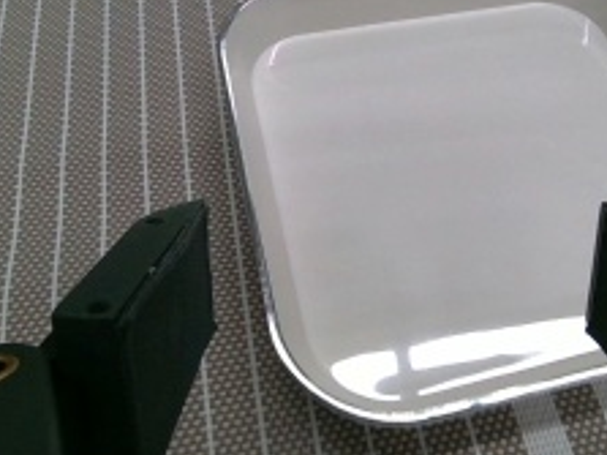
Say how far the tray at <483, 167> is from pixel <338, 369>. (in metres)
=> 0.080
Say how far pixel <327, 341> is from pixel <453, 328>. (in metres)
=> 0.034
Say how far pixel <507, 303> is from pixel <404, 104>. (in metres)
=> 0.077
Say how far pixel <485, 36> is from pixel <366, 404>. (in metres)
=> 0.143
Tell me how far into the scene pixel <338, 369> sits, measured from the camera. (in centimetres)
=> 15.5
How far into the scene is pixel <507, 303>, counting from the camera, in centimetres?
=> 16.1
